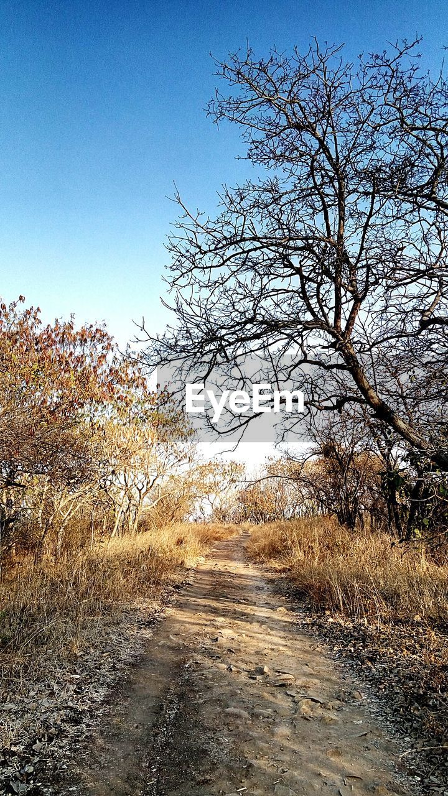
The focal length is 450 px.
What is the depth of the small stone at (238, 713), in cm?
365.6
